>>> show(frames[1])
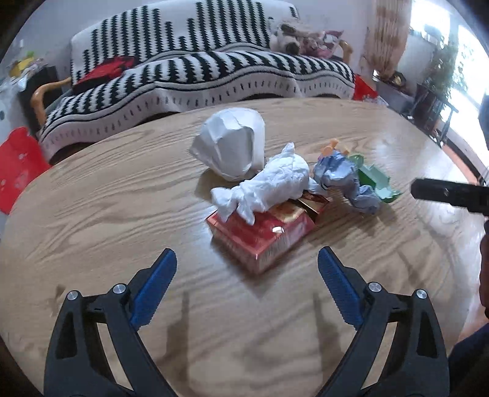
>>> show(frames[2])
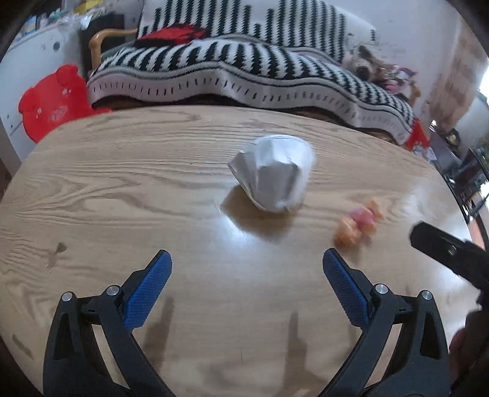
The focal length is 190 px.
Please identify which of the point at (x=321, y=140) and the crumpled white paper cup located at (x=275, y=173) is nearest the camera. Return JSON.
{"answer": "crumpled white paper cup located at (x=275, y=173)"}

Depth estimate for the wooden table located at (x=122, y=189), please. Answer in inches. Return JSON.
{"answer_in": 7.2}

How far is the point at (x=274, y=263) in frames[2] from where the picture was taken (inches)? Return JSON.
{"answer_in": 6.3}

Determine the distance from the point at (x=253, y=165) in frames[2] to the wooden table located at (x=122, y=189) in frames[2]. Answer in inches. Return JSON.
{"answer_in": 5.9}

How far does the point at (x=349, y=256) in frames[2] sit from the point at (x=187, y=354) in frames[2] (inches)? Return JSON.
{"answer_in": 7.0}

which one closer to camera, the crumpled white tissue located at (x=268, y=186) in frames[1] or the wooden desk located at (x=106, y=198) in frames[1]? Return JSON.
{"answer": "crumpled white tissue"}

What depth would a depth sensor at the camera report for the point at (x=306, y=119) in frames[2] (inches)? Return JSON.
{"answer_in": 12.6}

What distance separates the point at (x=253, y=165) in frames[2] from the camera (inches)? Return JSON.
{"answer_in": 6.0}

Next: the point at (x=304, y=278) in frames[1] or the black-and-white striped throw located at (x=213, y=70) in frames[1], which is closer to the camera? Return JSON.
{"answer": "point at (x=304, y=278) in frames[1]"}

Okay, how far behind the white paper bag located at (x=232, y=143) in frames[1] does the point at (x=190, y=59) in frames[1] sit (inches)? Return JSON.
{"answer_in": 17.7}

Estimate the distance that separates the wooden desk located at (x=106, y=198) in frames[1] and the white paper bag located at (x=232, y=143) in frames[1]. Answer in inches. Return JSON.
{"answer_in": 6.6}

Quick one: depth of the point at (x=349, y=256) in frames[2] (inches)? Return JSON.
{"answer_in": 6.7}

